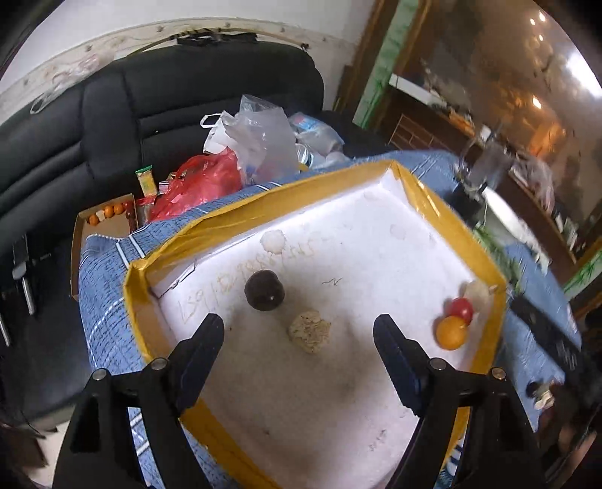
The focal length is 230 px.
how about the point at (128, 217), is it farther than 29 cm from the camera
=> yes
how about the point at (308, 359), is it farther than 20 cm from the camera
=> no
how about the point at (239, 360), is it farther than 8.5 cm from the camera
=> yes
